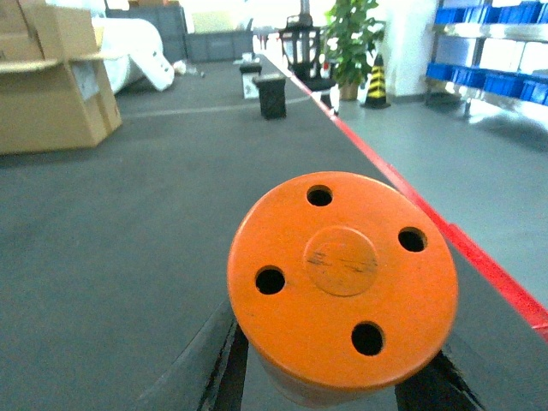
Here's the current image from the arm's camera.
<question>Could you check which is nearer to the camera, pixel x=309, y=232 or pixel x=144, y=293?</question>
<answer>pixel x=309, y=232</answer>
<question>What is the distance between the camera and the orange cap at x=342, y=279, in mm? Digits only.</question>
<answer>64</answer>
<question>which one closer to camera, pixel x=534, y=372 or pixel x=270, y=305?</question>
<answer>pixel x=270, y=305</answer>
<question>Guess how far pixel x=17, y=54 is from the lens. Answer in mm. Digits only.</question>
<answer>930</answer>
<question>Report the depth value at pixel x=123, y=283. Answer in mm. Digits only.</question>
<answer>499</answer>
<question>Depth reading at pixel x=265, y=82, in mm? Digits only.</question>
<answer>1134</answer>
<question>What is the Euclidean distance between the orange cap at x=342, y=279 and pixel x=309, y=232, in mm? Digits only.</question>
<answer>11</answer>
